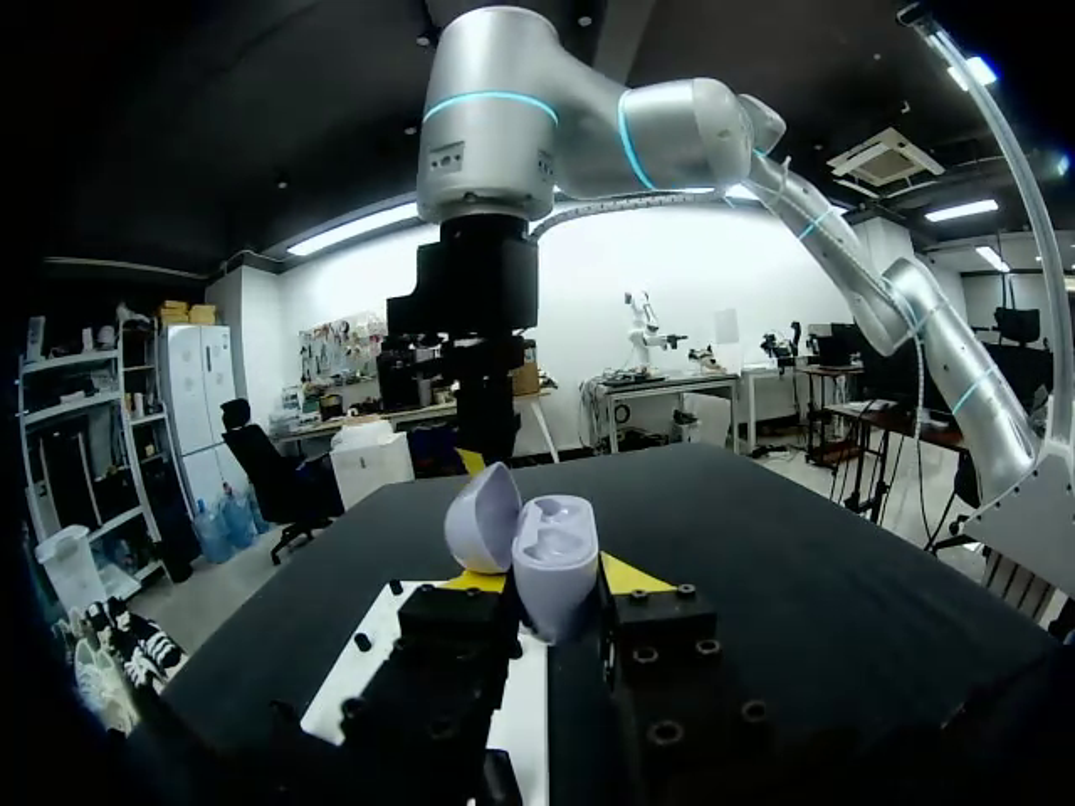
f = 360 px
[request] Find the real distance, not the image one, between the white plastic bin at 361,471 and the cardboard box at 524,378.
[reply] Around 1256 mm
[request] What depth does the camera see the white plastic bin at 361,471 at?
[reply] Around 1929 mm
